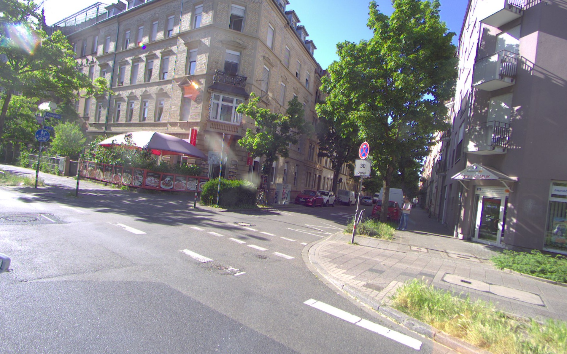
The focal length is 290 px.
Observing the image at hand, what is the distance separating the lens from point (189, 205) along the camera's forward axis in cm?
1389

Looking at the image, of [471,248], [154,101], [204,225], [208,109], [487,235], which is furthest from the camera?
[154,101]

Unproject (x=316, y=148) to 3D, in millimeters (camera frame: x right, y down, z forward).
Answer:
(4442, -3616, 39557)

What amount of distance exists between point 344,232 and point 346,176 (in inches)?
1899

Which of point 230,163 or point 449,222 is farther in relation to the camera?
point 230,163

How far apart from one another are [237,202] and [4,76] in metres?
12.8

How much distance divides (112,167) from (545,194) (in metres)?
21.1

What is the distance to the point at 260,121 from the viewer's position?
19040mm

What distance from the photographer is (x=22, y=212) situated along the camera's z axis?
7261 millimetres

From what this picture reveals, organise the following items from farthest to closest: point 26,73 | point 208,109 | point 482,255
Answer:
1. point 208,109
2. point 26,73
3. point 482,255

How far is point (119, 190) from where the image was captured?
53.8 feet

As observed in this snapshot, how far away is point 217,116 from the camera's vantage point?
21.8m

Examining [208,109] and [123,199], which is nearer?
[123,199]

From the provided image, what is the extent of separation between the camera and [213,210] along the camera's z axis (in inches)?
523

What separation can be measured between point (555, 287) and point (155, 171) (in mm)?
16522

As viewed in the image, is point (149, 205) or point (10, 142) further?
point (10, 142)

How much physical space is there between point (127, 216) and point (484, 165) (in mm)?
14004

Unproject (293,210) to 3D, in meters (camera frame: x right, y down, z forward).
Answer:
(0.70, 2.21, 19.82)

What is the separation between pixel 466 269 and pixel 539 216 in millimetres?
6855

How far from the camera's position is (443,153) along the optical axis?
30.3m

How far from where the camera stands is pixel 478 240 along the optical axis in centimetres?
1308

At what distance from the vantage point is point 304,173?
36.2 m

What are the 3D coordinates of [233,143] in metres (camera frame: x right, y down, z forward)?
(-3.90, -2.50, 22.94)
